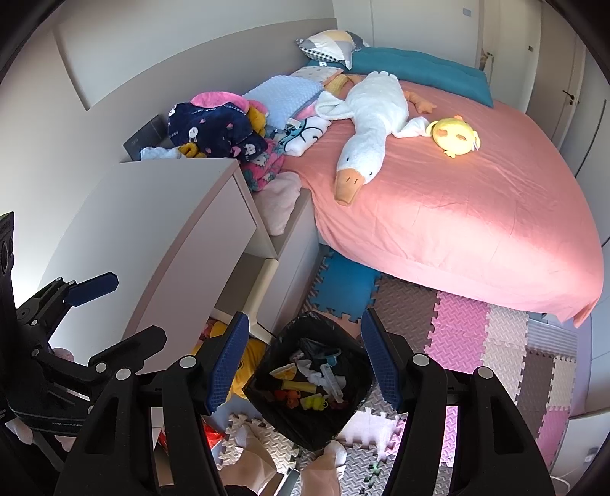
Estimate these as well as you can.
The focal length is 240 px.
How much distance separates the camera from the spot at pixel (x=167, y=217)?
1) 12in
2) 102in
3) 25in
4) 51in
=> 1) 12in
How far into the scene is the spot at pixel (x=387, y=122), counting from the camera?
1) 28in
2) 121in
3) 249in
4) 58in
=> 1) 28in
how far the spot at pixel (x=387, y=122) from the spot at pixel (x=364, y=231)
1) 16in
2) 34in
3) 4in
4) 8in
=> 1) 16in
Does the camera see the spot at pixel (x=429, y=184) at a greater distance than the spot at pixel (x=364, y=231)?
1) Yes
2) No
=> 2) No
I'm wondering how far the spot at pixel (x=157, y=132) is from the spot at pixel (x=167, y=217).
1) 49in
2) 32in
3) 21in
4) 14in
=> 3) 21in
